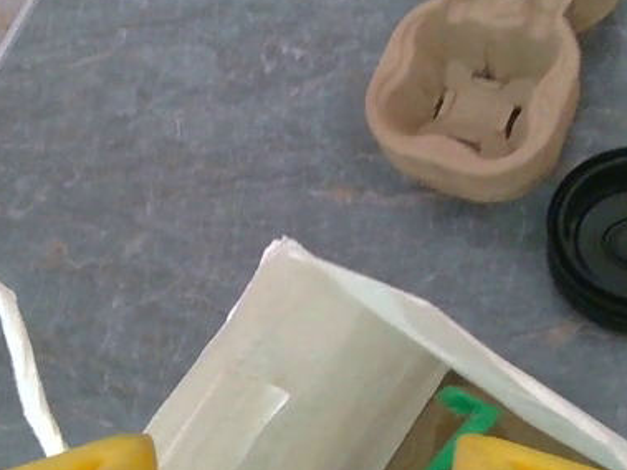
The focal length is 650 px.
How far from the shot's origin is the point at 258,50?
19.92 inches

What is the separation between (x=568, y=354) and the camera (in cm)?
36.8

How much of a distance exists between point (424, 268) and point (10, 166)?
0.377 meters

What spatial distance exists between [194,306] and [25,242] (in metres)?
0.174

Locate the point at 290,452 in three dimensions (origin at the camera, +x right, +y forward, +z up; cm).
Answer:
(-0.8, 22.3, -7.4)

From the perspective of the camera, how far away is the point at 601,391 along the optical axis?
14.05 inches

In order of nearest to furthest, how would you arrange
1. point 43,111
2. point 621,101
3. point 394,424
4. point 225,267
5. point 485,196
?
point 394,424 < point 485,196 < point 621,101 < point 225,267 < point 43,111

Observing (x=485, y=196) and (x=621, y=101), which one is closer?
(x=485, y=196)

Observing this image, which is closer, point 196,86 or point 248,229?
point 248,229

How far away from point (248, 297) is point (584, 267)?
228 mm

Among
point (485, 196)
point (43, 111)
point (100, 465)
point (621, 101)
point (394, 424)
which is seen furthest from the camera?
point (43, 111)

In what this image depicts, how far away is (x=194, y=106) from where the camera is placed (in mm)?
511

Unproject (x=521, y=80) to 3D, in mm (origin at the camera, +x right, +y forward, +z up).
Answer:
(120, 373, 89)

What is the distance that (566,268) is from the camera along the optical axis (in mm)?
324

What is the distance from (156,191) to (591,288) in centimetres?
32.0

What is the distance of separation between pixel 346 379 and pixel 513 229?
20.8cm

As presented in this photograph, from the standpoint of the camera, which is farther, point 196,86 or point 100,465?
point 196,86

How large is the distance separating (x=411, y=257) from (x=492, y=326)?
6.6cm

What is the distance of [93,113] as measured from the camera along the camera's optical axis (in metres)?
0.546

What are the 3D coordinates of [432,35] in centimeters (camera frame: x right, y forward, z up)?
(7.0, 38.1, 11.8)

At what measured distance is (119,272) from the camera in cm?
48.8

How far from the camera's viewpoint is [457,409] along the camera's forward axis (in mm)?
351

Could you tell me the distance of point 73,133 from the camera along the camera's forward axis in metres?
0.546
